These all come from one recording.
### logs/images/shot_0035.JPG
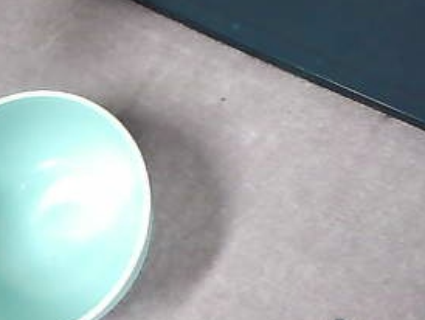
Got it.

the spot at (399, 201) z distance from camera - 336 mm.
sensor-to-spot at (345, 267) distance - 330 mm.
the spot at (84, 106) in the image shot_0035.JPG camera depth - 327 mm.
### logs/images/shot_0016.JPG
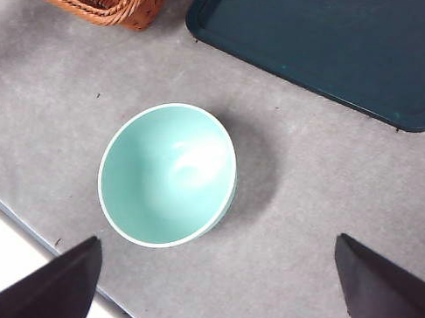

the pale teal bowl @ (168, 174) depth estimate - 375 mm.
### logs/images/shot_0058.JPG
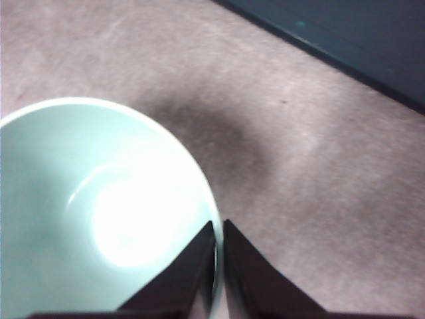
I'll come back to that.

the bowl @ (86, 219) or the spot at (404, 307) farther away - The bowl @ (86, 219).
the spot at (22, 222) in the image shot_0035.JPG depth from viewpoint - 363 mm.
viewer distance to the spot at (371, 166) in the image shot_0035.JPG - 343 mm.
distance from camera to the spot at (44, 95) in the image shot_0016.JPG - 454 mm.
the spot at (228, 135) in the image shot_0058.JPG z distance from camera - 161 mm.
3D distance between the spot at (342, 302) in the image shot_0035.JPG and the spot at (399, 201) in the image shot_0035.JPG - 54 mm.
